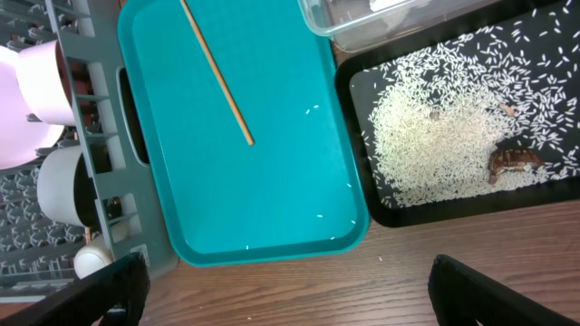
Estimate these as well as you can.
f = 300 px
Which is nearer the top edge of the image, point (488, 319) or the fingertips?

The fingertips.

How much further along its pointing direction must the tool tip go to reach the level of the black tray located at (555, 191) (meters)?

Roughly 0.172 meters.

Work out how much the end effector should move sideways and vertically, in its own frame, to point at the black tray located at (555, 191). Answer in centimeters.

Right: 25.5 centimeters; down: 7.0 centimeters.

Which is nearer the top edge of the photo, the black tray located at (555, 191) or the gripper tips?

The black tray located at (555, 191).

